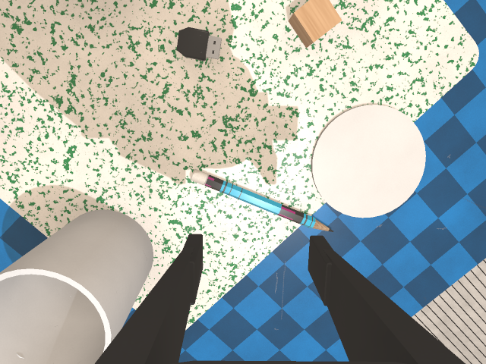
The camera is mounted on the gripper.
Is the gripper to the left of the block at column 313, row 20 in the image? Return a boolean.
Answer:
true
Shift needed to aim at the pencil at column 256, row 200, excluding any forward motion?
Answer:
right by 0.6 cm / up by 0.3 cm
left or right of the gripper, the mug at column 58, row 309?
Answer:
left
